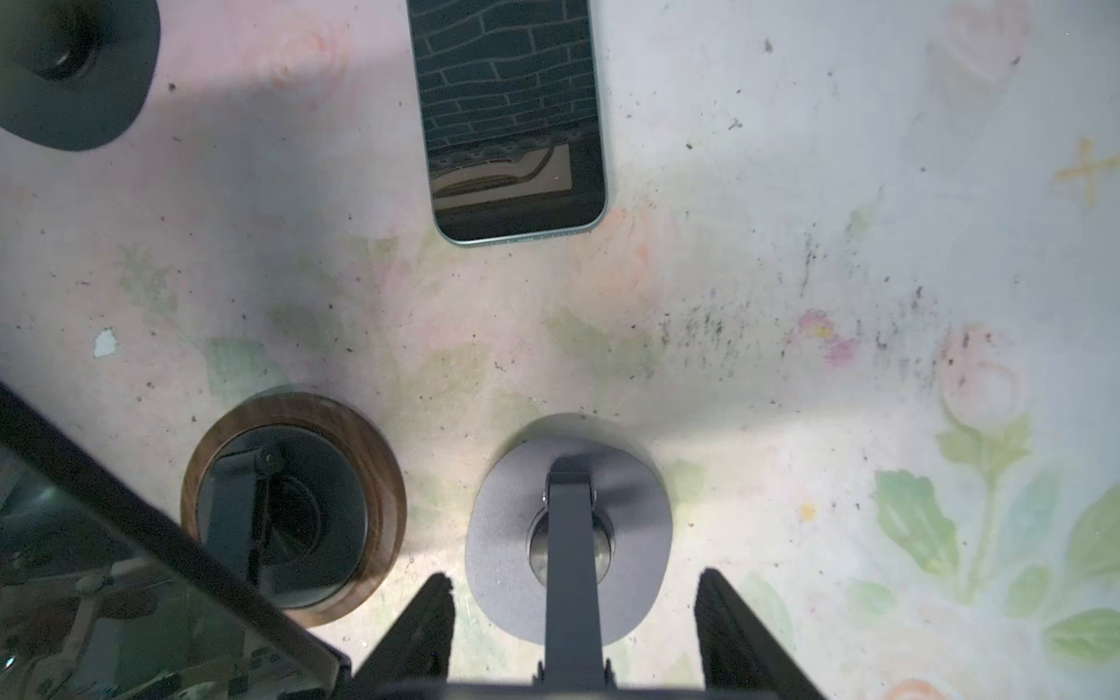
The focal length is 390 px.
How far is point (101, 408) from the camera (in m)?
0.171
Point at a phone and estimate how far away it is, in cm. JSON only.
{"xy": [503, 59], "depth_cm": 15.6}
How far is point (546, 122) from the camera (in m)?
0.157
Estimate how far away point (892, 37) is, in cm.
16.1
